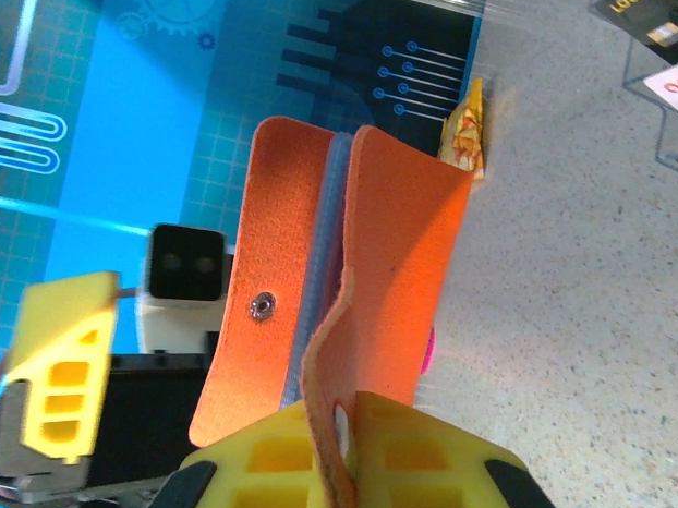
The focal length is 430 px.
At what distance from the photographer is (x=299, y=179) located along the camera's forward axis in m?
0.12

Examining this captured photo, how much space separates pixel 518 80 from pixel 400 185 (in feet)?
1.42

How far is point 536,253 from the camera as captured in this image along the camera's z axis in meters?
0.35

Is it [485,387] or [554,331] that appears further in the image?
[485,387]

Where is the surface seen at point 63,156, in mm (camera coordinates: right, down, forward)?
(-443, -157, 685)

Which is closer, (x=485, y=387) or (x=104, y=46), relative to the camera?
(x=485, y=387)

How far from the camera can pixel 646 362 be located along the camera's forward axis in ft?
0.71

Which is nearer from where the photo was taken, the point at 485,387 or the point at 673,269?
the point at 673,269

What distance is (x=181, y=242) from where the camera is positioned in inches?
9.07

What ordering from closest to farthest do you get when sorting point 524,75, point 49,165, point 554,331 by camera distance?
point 554,331, point 524,75, point 49,165

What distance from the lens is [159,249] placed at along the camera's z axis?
0.733 ft

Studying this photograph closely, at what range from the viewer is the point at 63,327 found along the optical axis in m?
0.12

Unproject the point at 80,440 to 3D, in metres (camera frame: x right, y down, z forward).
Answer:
(-0.085, 0.061, 0.139)

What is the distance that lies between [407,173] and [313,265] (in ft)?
0.12

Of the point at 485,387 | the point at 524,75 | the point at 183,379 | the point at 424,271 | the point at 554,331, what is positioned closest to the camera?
the point at 424,271

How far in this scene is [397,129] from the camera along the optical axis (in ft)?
2.37

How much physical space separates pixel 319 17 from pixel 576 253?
1.983 ft

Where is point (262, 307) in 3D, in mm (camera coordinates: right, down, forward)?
(-21, 15, 119)

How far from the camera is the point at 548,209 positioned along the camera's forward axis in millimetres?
347

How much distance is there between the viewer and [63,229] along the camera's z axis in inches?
27.00

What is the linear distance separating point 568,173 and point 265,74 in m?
0.54

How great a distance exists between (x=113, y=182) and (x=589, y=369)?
70.0 cm

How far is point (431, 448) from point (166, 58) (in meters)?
0.78
